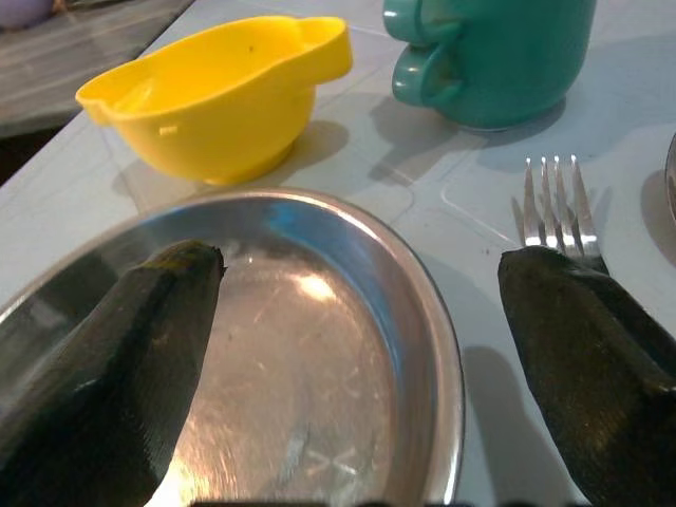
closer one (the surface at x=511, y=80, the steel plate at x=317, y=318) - the steel plate at x=317, y=318
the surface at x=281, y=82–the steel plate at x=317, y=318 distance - 10.0 centimetres
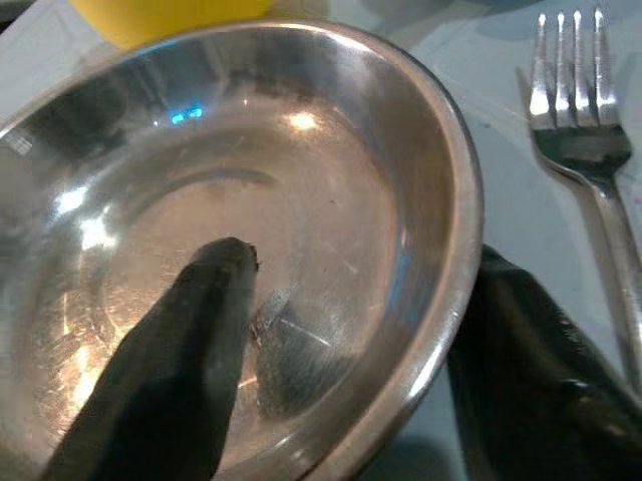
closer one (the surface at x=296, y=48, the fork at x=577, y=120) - the fork at x=577, y=120
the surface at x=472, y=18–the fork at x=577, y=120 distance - 6.2 centimetres
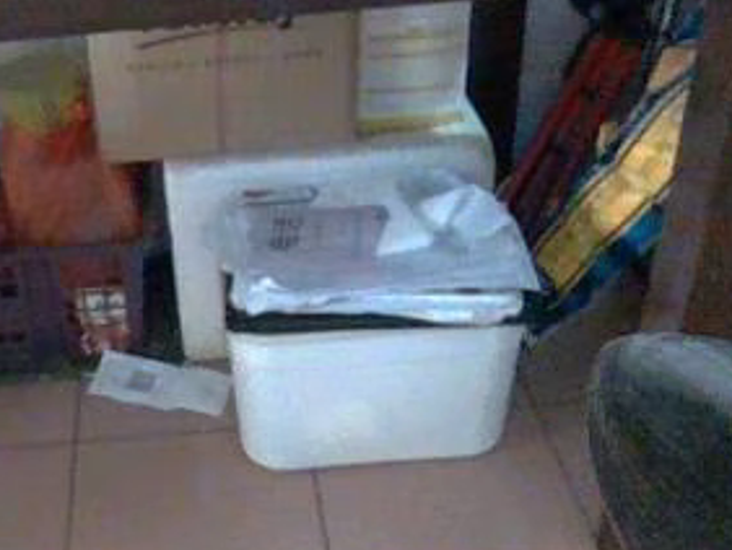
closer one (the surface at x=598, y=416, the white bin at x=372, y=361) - the surface at x=598, y=416
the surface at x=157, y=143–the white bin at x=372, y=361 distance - 35.1 centimetres
